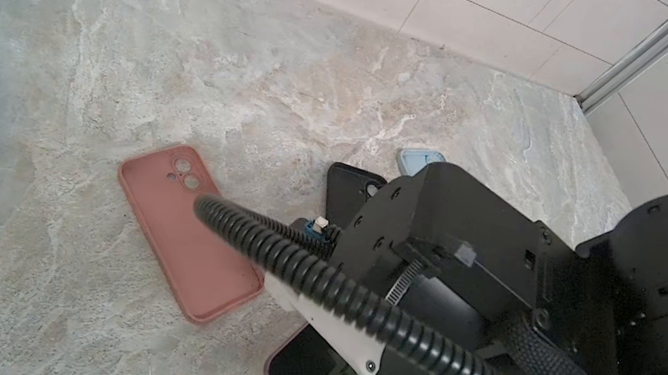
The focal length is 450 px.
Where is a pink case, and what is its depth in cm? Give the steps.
Pixel: (214, 280)
Edge pixels: (152, 153), (230, 309)
Size in the image = sqrt((230 - 152)**2 + (309 - 153)**2) = 174 px
Actual size ~ 15.0 cm
Depth = focal length * actual size / size in the image = 450 * 15.0 / 174 = 38.8 cm
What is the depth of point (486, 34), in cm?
78.2
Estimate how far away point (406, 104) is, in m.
0.631
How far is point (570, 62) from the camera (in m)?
0.858
